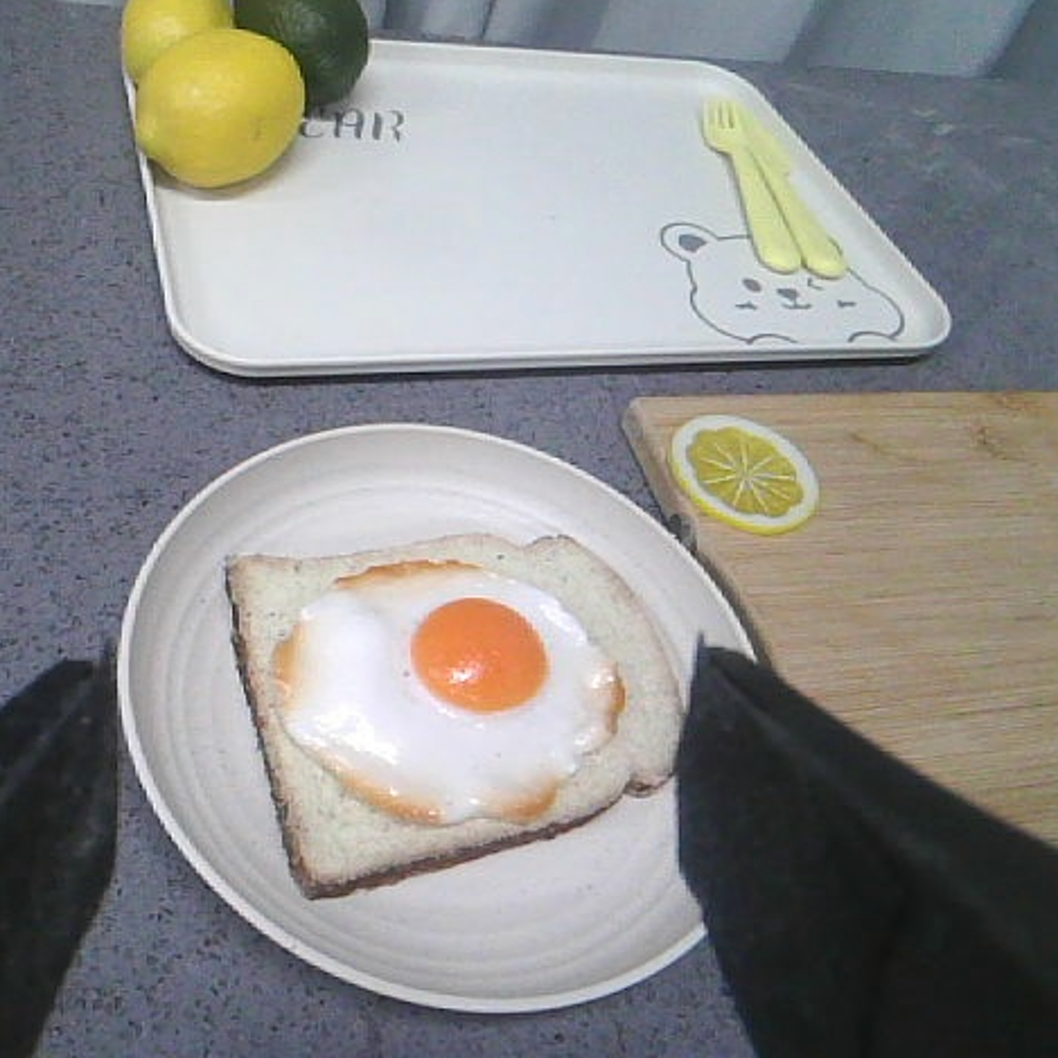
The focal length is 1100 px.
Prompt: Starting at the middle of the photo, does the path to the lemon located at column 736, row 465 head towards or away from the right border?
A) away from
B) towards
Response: B)

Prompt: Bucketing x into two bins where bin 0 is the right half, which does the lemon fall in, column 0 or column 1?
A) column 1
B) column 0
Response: B)

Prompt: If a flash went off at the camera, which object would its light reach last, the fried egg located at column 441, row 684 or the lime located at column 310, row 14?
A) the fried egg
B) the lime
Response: B)

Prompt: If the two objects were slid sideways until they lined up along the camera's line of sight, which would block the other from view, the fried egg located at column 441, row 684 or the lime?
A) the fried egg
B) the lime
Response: A)

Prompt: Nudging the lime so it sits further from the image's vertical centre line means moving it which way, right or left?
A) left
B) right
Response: A)

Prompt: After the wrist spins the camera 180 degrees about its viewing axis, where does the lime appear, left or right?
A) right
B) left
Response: A)

